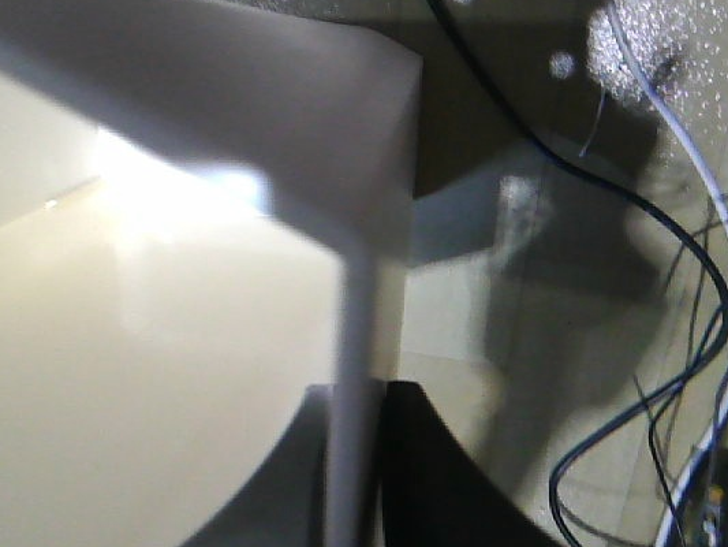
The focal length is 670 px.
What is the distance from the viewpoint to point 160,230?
0.522m

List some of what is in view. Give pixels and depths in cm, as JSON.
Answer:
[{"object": "thin white rim wall", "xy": [358, 412], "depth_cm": 9.5}]

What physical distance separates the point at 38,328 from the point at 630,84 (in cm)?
45.1

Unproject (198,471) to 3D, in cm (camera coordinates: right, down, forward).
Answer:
(-6.6, 7.9, 27.1)

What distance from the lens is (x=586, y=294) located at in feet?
1.917

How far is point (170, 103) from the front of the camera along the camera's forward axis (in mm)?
125

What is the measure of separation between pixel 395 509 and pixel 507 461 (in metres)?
0.563

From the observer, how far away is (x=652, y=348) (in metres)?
0.592

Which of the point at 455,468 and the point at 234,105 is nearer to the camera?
the point at 455,468

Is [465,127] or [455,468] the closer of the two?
[455,468]

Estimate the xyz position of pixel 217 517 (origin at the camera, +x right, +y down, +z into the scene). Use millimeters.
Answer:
(-16, 28, 77)

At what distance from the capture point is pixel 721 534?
1.889 ft

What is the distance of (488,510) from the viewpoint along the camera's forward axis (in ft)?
0.266

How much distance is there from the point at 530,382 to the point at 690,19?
12.68 inches

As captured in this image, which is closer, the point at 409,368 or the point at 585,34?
the point at 585,34

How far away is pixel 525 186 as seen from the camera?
22.11 inches

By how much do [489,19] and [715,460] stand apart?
0.424 metres

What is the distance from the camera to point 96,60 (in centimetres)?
12.1
